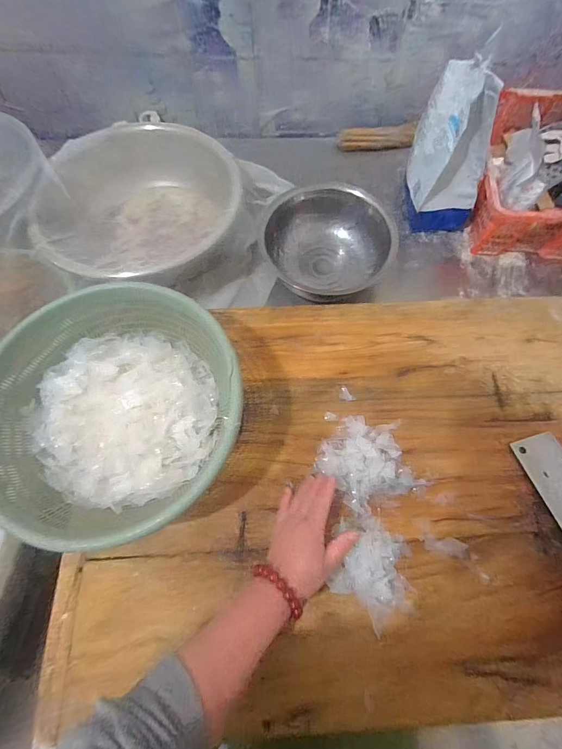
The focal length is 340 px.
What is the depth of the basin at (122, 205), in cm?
66.8
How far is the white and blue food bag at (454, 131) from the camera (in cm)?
66.8
